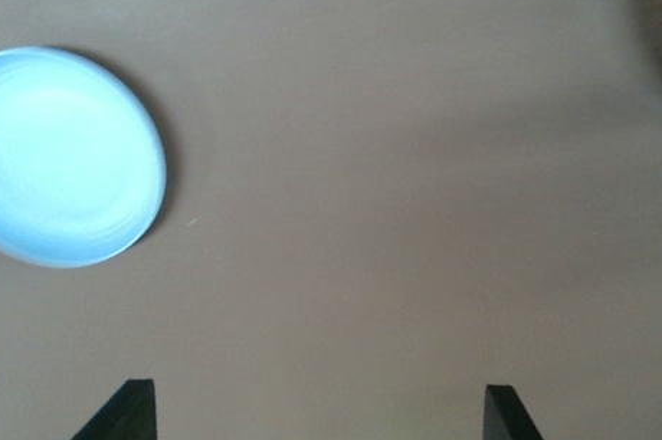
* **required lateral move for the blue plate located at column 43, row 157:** left
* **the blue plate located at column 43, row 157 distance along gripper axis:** 14 inches
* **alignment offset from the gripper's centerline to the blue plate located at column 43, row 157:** 11 inches to the left, then 3 inches up
